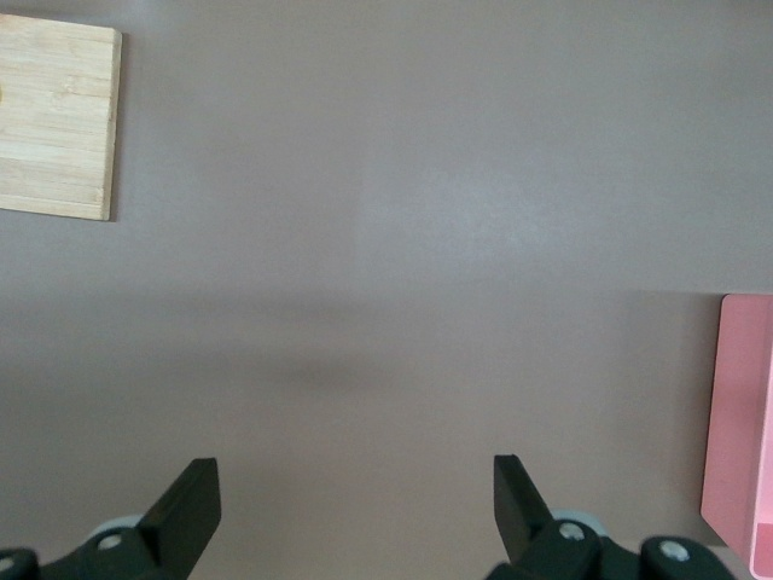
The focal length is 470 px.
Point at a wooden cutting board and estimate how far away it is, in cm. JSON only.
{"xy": [54, 114], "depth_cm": 59.5}
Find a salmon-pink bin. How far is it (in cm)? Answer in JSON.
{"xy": [739, 423], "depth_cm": 54.2}
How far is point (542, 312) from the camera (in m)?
0.603
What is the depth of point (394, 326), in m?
0.612
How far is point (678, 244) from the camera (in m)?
0.590
